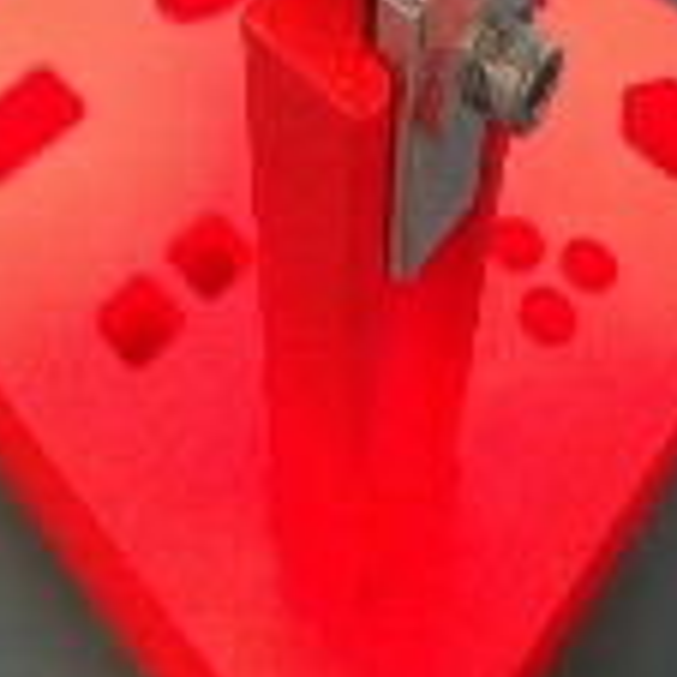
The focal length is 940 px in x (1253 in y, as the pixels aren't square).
Question: What is the distance between the camera and the surface at (398, 470)? Use cm. A rough figure will do.
Answer: 18 centimeters

Question: The surface at (350, 296) or the surface at (218, 362), farther from camera?
Answer: the surface at (218, 362)

Question: Depth estimate for the surface at (398, 158), please. Use cm. A rough figure will do.
Answer: 13 centimeters

